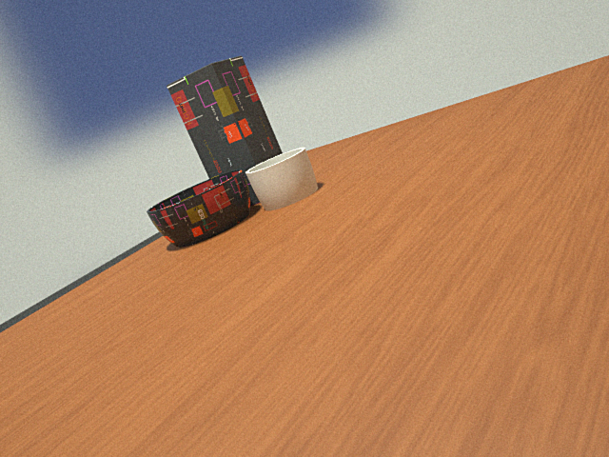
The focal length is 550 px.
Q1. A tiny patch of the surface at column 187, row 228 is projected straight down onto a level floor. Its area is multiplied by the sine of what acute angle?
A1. 16°

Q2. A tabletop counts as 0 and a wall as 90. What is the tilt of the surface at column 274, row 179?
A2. 89°

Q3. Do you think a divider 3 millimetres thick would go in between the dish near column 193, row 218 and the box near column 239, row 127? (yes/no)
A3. yes

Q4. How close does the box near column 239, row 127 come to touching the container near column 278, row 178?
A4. 15 millimetres

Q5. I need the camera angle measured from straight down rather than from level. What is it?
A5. 76°

